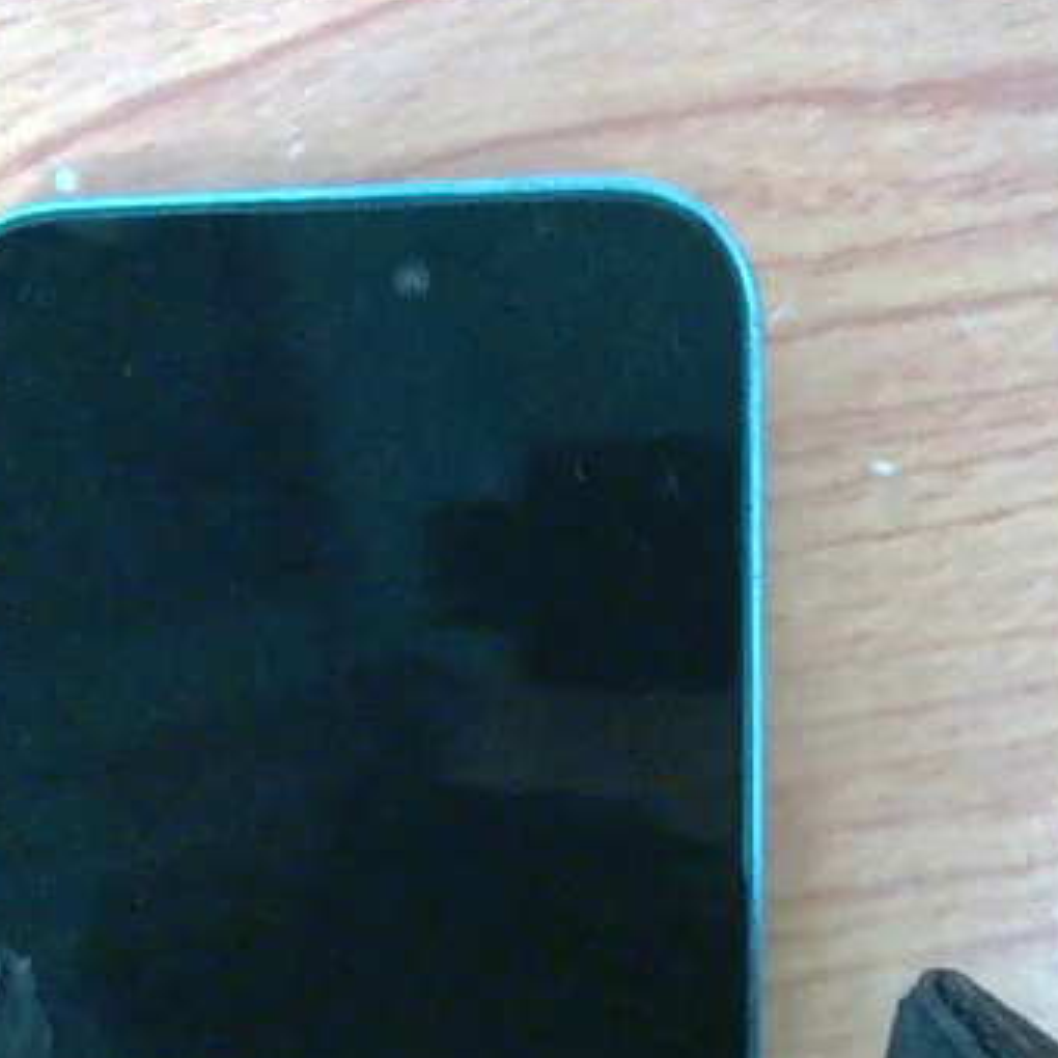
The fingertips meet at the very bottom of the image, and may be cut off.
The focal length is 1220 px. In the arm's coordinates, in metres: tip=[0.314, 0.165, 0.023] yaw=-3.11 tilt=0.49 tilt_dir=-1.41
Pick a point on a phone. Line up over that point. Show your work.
Phone: at (346, 617)
Where the gripper would land: (478, 978)
Gap right in the image ≈ -0.011 m
Gap up in the image ≈ 0.030 m
Image right, in the arm's axes = (cos(yaw), sin(yaw)) = (cos(-3.11), sin(-3.11)) = (-1.000, -0.032)
Image up, in the arm's axes = (-sin(yaw), cos(yaw)) = (0.032, -1.000)
Move = gap right × image right + gap up × image up = -0.011 × (-1.000, -0.032) + 0.030 × (0.032, -1.000) = (0.012, -0.030) m
Goal = tip + move = (0.314, 0.165) + (0.012, -0.030) = (0.326, 0.135) m
Distance to move = √(0.012² + (-0.030)²) = 0.032 m
Lined up before the move (within 0.02 m)? 0.032 ≥ 0.02, so no
